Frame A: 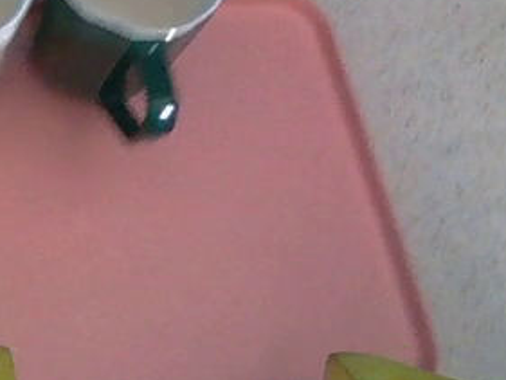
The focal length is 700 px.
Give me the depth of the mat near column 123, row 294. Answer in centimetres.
37.0 cm

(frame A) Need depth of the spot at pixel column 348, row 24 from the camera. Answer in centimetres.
49.4 cm

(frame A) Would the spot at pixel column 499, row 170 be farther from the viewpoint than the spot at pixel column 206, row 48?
Yes

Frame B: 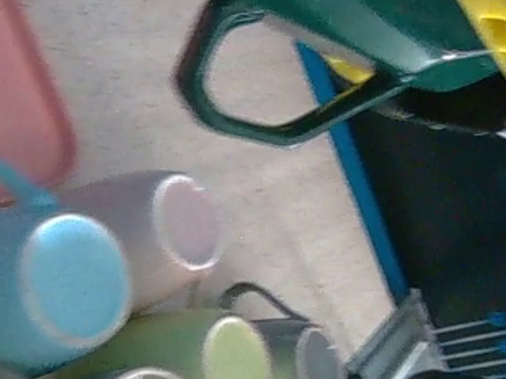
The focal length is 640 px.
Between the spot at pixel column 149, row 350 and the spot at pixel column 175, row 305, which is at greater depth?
The spot at pixel column 175, row 305

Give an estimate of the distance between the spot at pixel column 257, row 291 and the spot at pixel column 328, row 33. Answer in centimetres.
35.1 cm

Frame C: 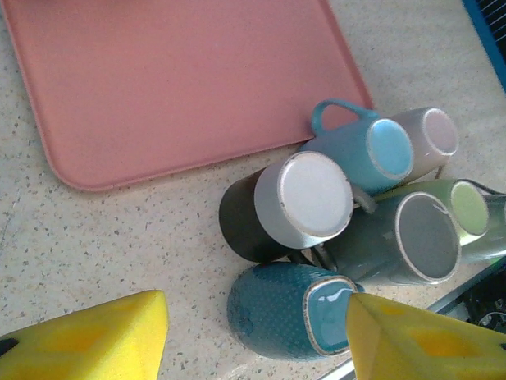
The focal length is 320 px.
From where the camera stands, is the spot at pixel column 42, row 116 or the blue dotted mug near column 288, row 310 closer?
The blue dotted mug near column 288, row 310

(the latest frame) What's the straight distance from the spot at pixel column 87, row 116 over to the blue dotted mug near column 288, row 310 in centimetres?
23.4 cm

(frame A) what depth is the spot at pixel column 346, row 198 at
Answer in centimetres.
44.6 cm

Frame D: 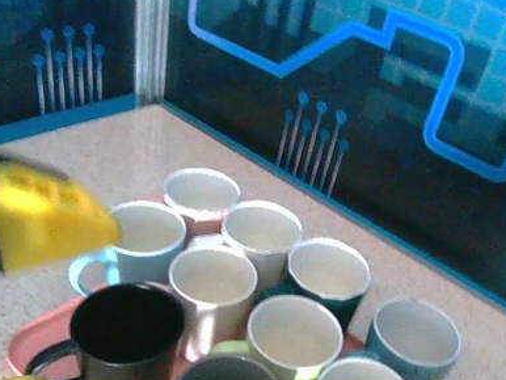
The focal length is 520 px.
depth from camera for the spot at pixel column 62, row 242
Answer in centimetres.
25.9 cm

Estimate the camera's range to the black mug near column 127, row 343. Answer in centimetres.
46.8 cm

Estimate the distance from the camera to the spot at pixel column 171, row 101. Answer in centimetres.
103.1 cm

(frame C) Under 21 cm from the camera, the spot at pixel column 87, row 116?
No

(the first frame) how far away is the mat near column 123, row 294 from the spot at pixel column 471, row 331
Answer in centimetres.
22.2 cm

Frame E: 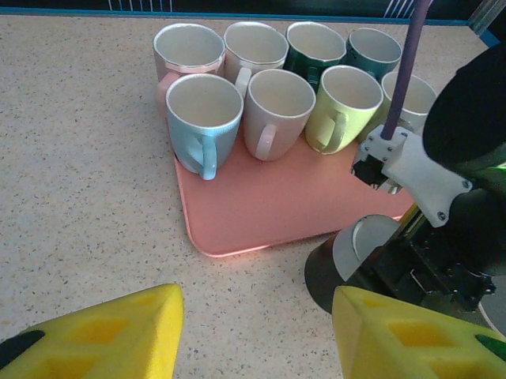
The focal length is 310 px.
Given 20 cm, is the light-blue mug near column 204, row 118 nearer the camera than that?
No

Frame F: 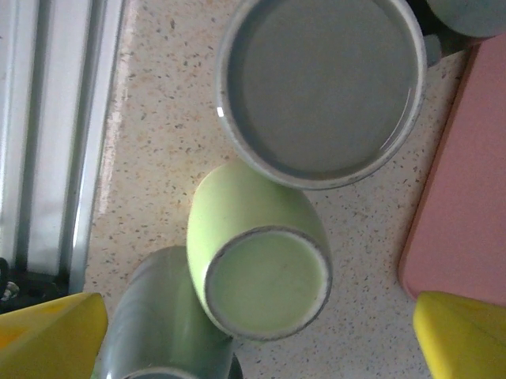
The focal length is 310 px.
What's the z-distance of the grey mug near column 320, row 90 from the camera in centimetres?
10.8 cm

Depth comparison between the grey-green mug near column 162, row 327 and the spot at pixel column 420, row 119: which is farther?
The spot at pixel column 420, row 119

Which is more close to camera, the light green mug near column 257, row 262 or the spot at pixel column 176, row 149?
The light green mug near column 257, row 262

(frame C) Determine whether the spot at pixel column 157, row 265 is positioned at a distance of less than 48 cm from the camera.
Yes

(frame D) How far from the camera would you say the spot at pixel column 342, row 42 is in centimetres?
73.4 cm

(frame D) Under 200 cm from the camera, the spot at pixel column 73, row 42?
Yes

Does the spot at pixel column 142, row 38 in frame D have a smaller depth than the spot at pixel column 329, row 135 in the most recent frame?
No

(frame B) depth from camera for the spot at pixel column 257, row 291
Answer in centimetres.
51.4 cm

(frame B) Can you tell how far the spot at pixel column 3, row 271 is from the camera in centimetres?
24.4 cm

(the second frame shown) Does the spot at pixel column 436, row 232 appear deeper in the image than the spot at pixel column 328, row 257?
Yes

